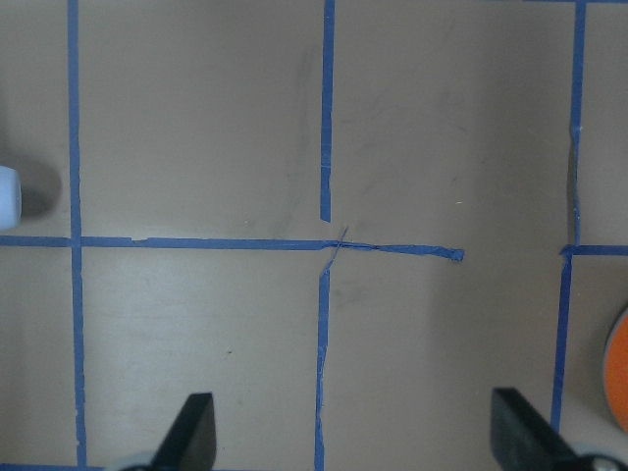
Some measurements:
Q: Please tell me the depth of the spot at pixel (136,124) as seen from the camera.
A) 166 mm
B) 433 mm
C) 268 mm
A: B
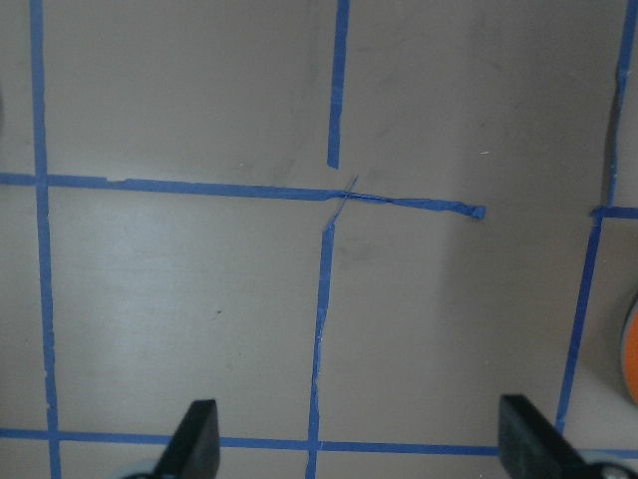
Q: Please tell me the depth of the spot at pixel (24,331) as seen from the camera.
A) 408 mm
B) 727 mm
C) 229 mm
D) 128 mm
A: A
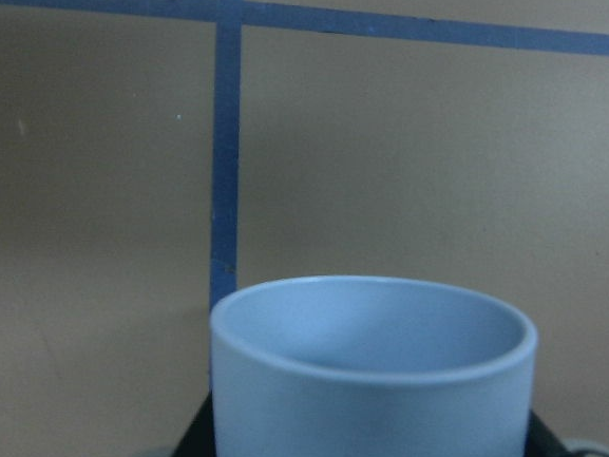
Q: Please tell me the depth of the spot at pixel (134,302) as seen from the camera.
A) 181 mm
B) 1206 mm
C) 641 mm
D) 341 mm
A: A
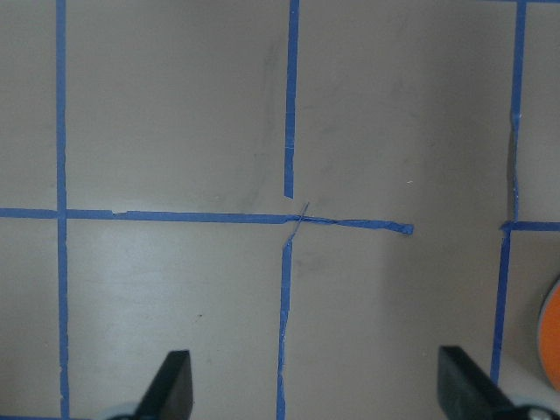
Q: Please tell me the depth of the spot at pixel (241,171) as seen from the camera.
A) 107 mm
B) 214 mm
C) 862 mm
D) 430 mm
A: D
